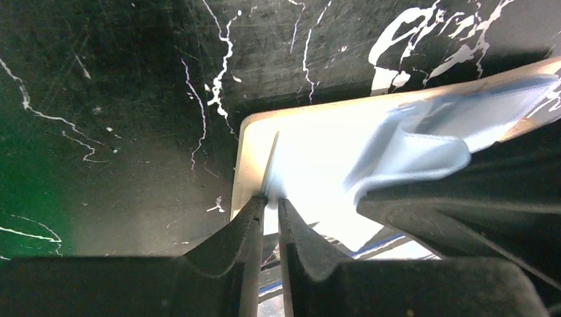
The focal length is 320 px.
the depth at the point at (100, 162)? The point at (100, 162) has a depth from the camera of 9.3 centimeters.
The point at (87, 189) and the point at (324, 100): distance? The direct distance between the point at (87, 189) and the point at (324, 100) works out to 8.4 centimeters.
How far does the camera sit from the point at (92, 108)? Looking through the camera, the point at (92, 108) is about 7.7 centimeters away.
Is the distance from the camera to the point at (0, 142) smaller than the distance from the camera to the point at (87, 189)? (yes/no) Yes
